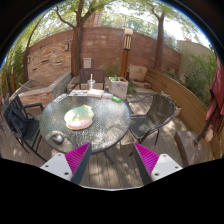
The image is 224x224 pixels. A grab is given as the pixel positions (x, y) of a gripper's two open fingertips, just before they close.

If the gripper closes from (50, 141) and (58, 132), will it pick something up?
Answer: Yes

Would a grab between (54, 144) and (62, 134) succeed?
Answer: Yes

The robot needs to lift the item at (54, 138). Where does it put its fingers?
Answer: [[53, 143], [61, 134]]

